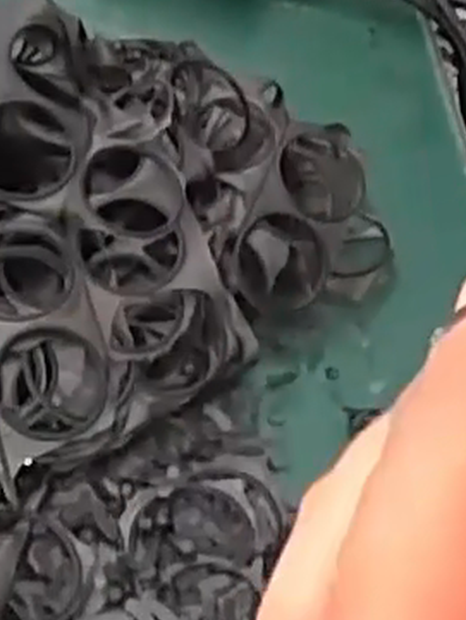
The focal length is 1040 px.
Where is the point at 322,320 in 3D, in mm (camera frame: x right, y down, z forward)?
(30, 3, 350)

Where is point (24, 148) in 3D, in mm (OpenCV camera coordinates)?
(-68, -53, 333)

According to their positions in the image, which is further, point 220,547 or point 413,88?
point 413,88

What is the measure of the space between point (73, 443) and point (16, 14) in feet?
0.466

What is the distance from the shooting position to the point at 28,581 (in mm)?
272

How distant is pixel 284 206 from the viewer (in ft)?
1.129

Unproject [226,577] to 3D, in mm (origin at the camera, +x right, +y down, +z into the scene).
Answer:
(-2, 69, 278)

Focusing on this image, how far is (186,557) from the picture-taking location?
0.279m

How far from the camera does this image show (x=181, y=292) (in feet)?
1.049

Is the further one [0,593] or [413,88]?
[413,88]

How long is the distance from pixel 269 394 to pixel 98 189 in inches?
3.30

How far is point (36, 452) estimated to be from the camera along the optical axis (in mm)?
289

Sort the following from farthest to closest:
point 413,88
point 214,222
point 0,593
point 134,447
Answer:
1. point 413,88
2. point 214,222
3. point 134,447
4. point 0,593

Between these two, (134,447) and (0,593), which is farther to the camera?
(134,447)

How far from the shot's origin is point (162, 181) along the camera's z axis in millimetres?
331

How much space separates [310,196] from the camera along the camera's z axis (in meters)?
0.391

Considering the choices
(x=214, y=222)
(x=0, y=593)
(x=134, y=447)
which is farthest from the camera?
(x=214, y=222)

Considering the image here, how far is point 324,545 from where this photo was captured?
0.125 m

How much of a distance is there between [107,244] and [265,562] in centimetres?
10.7

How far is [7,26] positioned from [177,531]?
16.8 centimetres

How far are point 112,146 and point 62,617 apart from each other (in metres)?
0.145

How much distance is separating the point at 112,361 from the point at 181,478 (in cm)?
4.0

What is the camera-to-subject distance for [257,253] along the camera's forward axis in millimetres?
338
